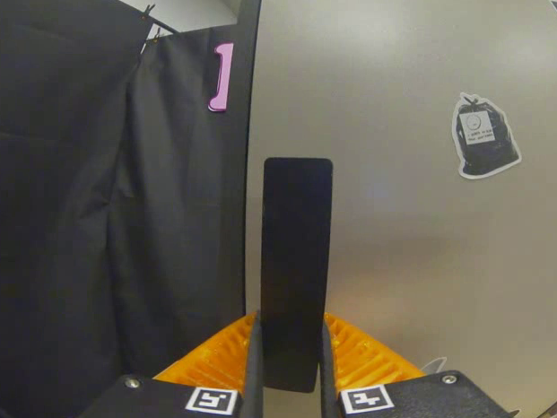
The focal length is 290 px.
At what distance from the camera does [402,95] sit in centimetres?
14.8

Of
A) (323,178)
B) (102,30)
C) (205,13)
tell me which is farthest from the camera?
(205,13)

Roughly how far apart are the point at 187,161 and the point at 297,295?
0.84 metres

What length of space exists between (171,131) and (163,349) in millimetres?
851

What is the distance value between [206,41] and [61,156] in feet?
2.31

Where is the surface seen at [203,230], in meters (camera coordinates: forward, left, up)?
(0.864, 0.226, -0.075)

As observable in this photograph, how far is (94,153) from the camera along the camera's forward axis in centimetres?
81.2

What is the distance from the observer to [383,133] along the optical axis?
0.15m

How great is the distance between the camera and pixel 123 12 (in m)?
0.73

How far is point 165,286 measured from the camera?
86.2cm

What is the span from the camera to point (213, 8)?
1630mm

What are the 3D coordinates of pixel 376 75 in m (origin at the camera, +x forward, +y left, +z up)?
(0.149, -0.057, 0.089)

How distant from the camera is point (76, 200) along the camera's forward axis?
2.506ft

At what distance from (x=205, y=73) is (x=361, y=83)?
0.94 m

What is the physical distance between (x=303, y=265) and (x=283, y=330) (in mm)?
40

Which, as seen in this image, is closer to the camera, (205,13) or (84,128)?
(84,128)

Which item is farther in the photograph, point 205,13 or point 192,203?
point 205,13

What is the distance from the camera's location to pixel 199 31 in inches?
35.86

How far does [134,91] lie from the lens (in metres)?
0.87

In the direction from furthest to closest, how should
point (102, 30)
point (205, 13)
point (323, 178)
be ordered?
1. point (205, 13)
2. point (102, 30)
3. point (323, 178)

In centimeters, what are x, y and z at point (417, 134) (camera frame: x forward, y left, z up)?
(14.8, -7.9, 4.7)

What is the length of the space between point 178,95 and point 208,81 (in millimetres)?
119

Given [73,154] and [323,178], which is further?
[73,154]
